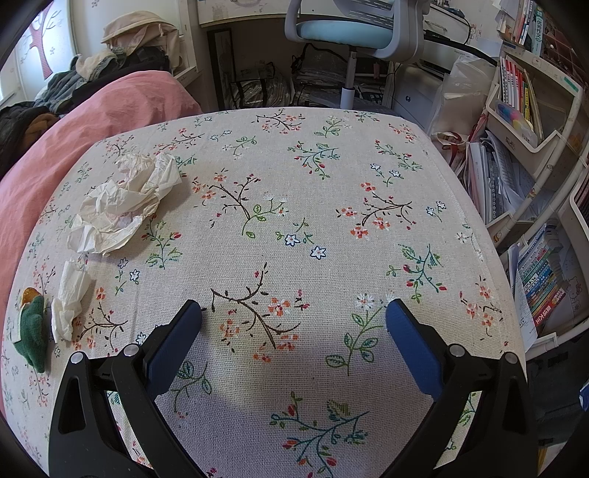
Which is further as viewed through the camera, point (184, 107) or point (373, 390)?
point (184, 107)

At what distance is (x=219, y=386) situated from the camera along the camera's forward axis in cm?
8.9

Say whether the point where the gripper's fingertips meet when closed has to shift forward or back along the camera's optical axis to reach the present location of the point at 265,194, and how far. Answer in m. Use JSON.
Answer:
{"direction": "forward", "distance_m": 0.030}

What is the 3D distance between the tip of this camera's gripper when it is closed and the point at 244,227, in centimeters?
5.7

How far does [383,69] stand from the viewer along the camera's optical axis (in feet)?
3.126

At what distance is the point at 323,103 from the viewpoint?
2.786 ft

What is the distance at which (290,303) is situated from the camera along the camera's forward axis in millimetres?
115

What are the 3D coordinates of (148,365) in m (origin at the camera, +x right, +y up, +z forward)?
(-0.050, -0.044, 0.058)

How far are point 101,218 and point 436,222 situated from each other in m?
0.252

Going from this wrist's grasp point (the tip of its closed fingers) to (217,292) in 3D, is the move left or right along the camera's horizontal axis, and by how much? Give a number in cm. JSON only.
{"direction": "left", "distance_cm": 4.3}

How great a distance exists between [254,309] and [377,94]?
4.055ft

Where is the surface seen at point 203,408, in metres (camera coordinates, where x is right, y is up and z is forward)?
(-0.044, -0.083, 0.081)

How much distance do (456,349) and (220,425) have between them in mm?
107

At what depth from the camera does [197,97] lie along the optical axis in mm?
772

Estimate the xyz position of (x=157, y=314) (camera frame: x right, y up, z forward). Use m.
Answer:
(-0.078, -0.043, 0.108)

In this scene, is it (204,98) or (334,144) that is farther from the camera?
(204,98)

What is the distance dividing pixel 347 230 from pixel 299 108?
181 millimetres

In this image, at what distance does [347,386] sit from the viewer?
0.293ft

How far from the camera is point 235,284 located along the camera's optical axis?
121 millimetres

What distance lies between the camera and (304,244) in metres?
0.136

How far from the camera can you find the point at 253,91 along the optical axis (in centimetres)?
100.0

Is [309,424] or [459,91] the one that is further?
[459,91]

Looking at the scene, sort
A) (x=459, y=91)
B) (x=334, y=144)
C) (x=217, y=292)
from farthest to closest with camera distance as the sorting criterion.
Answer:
(x=459, y=91) → (x=334, y=144) → (x=217, y=292)

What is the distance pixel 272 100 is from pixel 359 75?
0.530m

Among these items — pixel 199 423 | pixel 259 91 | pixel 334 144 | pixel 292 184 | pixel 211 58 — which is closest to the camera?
pixel 199 423

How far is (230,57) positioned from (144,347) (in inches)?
59.55

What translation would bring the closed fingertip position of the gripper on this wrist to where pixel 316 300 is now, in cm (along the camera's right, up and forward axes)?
(1.1, 0.4, -1.4)
